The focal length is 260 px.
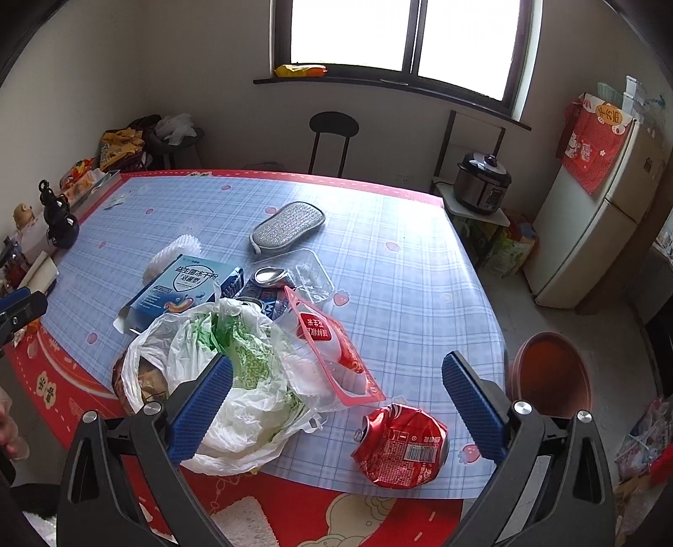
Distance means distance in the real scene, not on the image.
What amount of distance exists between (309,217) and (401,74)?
119.6cm

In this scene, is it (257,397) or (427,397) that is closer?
(257,397)

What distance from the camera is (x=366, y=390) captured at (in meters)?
0.272

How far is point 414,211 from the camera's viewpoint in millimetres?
566

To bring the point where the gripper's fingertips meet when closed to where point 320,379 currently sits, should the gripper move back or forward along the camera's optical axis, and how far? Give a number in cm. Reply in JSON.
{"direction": "forward", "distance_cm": 13.1}

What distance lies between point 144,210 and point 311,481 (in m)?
0.720

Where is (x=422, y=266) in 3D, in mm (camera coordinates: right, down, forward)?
(157, -24, 452)

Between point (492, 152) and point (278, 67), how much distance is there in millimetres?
1306

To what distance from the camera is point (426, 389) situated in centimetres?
30.3

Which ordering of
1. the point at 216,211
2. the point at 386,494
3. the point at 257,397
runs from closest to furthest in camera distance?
the point at 257,397 < the point at 386,494 < the point at 216,211

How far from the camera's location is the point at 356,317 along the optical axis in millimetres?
377

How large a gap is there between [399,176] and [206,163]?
3.921ft

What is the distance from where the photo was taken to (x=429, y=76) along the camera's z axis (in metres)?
1.049

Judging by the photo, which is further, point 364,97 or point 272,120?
point 272,120

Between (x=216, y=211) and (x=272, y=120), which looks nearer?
(x=216, y=211)

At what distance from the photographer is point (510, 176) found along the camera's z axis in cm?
99.6

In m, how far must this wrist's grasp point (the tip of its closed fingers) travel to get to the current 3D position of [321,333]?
0.144

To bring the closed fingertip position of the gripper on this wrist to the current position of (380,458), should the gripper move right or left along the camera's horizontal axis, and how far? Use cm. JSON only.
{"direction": "right", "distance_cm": 4.6}

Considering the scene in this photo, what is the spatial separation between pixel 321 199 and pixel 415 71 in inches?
44.94

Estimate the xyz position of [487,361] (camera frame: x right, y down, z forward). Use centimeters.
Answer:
(20.7, 11.1, 29.6)

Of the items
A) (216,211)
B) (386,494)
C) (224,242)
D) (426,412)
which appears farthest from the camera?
(216,211)

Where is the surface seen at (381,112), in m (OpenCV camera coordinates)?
(0.240, -0.872, 1.135)

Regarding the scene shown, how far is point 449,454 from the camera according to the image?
0.770 ft

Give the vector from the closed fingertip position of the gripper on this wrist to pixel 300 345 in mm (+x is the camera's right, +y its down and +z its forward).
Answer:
(-38, 33, 139)

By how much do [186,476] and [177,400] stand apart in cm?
26.9

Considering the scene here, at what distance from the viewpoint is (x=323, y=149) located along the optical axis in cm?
130.7

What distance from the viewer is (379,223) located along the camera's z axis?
1.729ft
